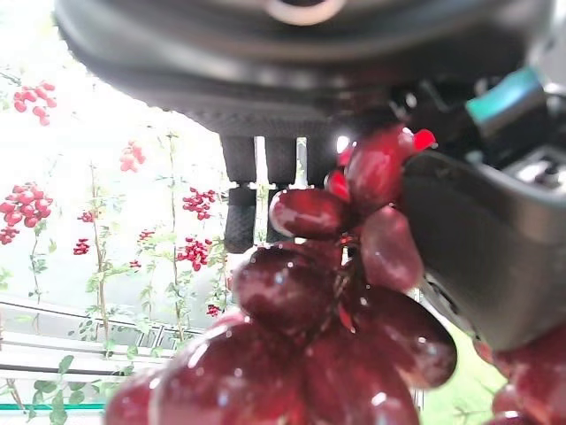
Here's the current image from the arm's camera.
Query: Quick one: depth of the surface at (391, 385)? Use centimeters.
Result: 6.2
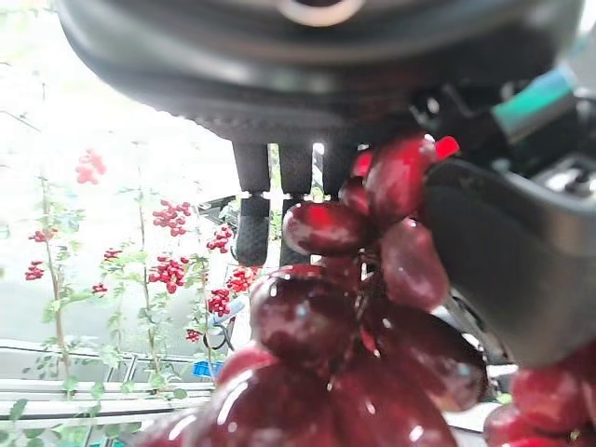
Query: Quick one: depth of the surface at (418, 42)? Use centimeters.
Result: 4.5
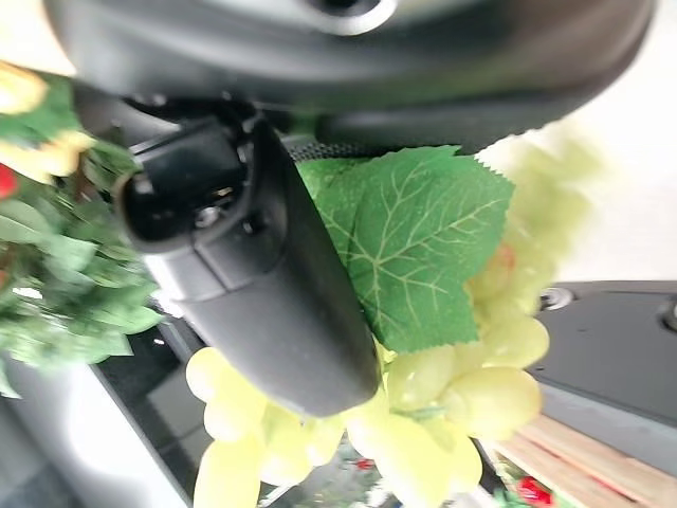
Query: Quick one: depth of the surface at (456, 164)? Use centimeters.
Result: 7.8
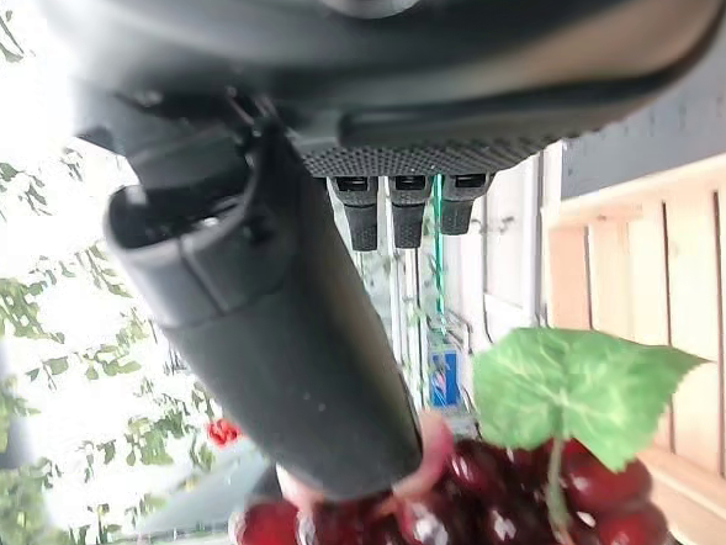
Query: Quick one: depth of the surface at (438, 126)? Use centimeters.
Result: 5.5
